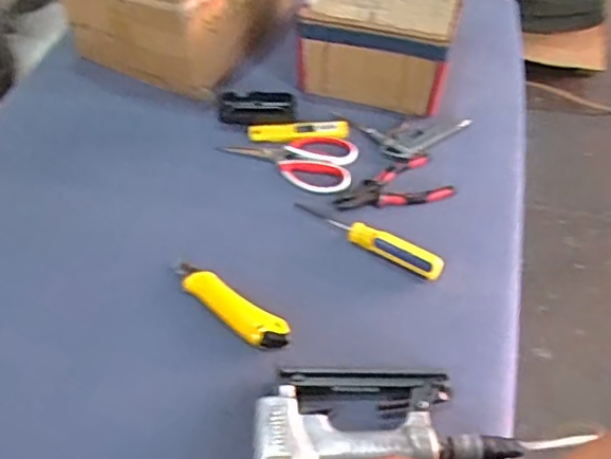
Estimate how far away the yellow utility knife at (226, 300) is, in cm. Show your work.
Edges: (175, 271), (286, 345)
Actual size across the line of sight ≈ 14.9 cm
Size in the image = √((286 - 175)² + (345 - 271)²) = 133 px
Focal length ≈ 610 px
Distance from the camera = focal length × actual size / size in the image = 610 × 14.9 / 133 = 68.3 cm
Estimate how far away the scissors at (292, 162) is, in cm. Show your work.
Edges: (219, 149), (350, 164)
Actual size across the line of sight ≈ 17.8 cm
Size in the image = √((350 - 219)² + (164 - 149)²) = 132 px
Distance from the camera = focal length × actual size / size in the image = 610 × 17.8 / 132 = 82.3 cm
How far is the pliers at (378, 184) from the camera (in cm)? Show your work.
Edges: (339, 210), (450, 185)
Actual size across the line of sight ≈ 14.8 cm
Size in the image = √((450 - 339)² + (210 - 185)²) = 114 px
Distance from the camera = focal length × actual size / size in the image = 610 × 14.8 / 114 = 79.2 cm
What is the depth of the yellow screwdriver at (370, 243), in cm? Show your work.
Edges: (296, 202), (441, 272)
Actual size across the line of sight ≈ 19.4 cm
Size in the image = √((441 - 296)² + (272 - 202)²) = 161 px
Distance from the camera = focal length × actual size / size in the image = 610 × 19.4 / 161 = 73.5 cm
